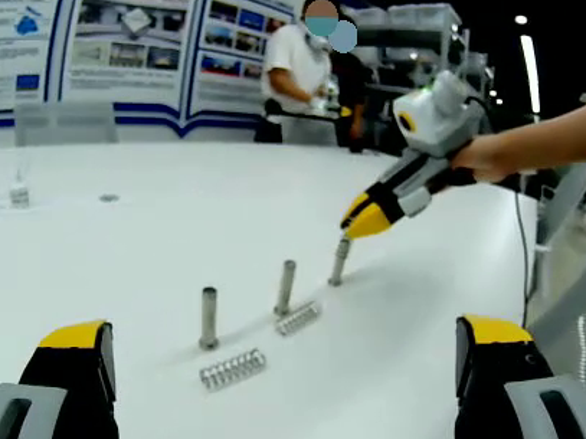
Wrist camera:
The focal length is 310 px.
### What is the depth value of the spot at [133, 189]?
54.6 centimeters.

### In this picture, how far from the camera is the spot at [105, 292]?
Close to 25.9 centimeters.

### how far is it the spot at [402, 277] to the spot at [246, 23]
Estimated: 255.8 centimeters.

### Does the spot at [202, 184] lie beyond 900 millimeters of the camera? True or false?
false

